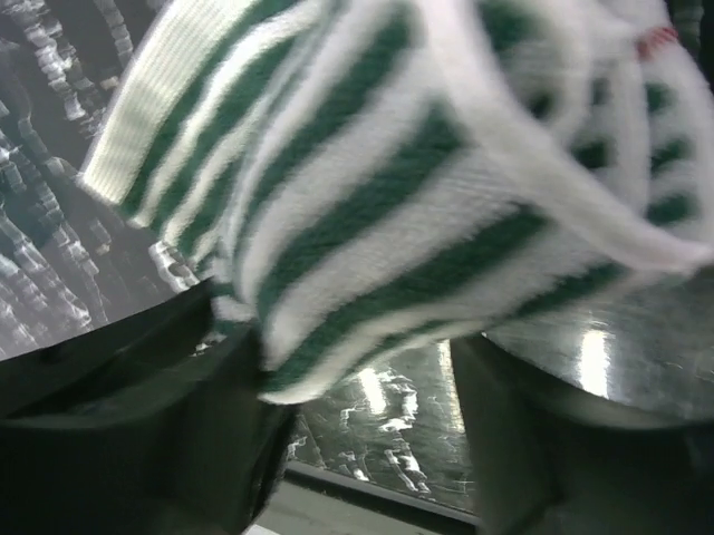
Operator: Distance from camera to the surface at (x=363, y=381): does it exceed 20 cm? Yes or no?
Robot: Yes.
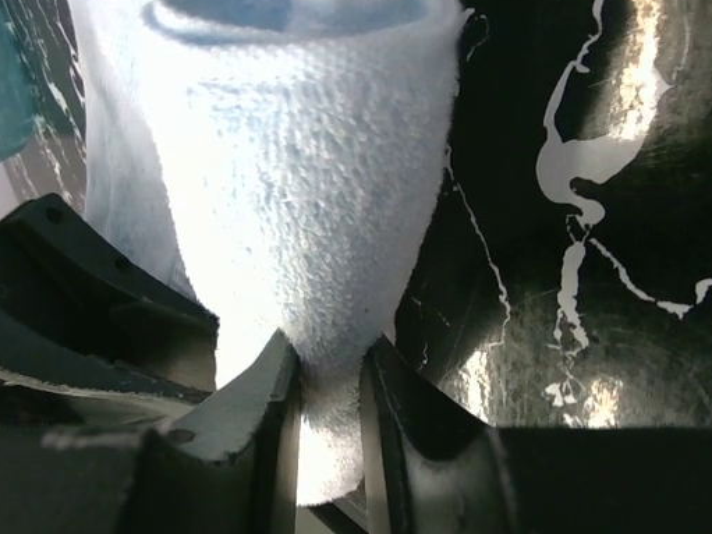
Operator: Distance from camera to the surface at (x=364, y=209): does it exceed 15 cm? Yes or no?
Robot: No.
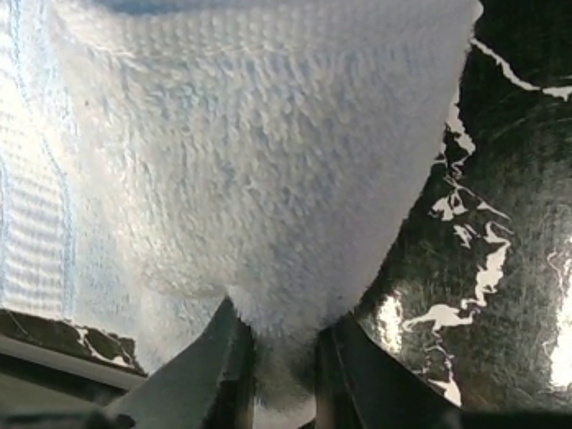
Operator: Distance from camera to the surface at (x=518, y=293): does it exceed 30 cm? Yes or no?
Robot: No.
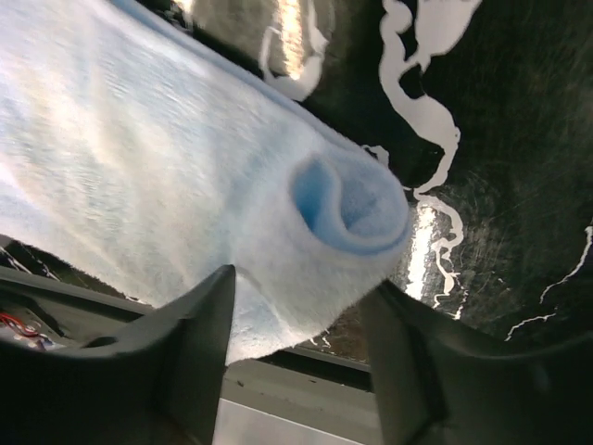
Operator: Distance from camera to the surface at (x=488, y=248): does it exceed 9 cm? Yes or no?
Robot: Yes.
